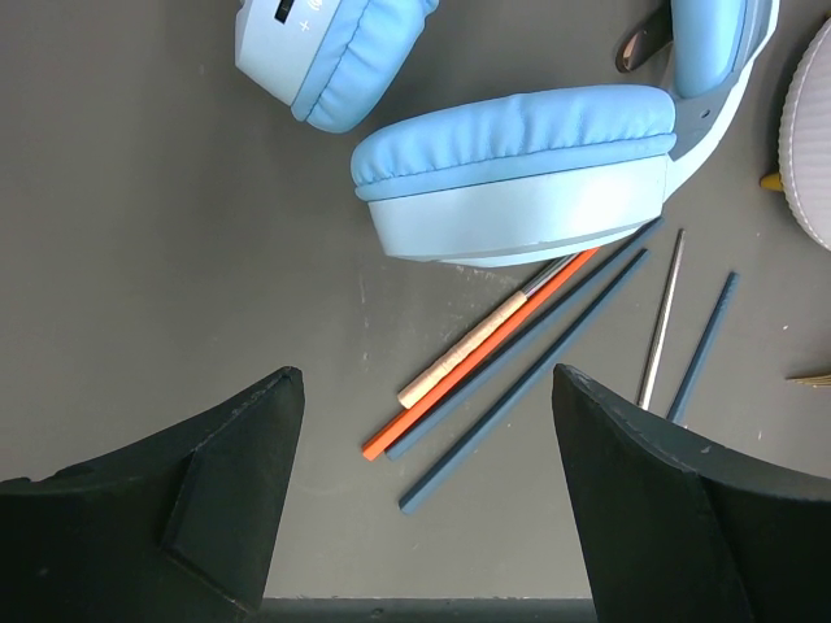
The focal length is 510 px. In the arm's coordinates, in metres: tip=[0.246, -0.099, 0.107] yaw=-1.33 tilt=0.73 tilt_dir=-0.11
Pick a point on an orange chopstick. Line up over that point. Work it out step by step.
Orange chopstick: pixel (396, 427)
Spot straight below the gripper: (367, 317)
Gap right in the picture ≈ 0.012 m
Gap up in the picture ≈ -0.055 m
Picture right, in the arm's axes = (cos(yaw), sin(yaw)) = (cos(-1.33), sin(-1.33)) = (0.238, -0.971)
Picture up, in the arm's axes = (-sin(yaw), cos(yaw)) = (0.971, 0.238)
Move = gap right * picture right + gap up * picture up = 0.012 * (0.238, -0.971) + (-0.055) * (0.971, 0.238) = (-0.051, -0.025) m
Target = tip + move = (0.246, -0.099) + (-0.051, -0.025) = (0.195, -0.124) m
Distance to move = sqrt((-0.051)^2 + (-0.025)^2) = 0.057 m
Already lined up (within 0.02 m)? 0.057 >= 0.02, so no
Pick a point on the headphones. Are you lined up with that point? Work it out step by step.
Headphones: pixel (521, 178)
Spot straight below the gripper: (367, 317)
Gap right in the picture ≈ 0.031 m
Gap up in the picture ≈ 0.057 m
Picture right, in the arm's axes = (cos(yaw), sin(yaw)) = (cos(-1.33), sin(-1.33)) = (0.238, -0.971)
Picture up, in the arm's axes = (-sin(yaw), cos(yaw)) = (0.971, 0.238)
Move = gap right * picture right + gap up * picture up = 0.031 * (0.238, -0.971) + 0.057 * (0.971, 0.238) = (0.063, -0.017) m
Target = tip + move = (0.246, -0.099) + (0.063, -0.017) = (0.309, -0.116) m
Distance to move = sqrt(0.063^2 + (-0.017)^2) = 0.065 m
Lined up (within 0.02 m)? 0.065 >= 0.02, so no
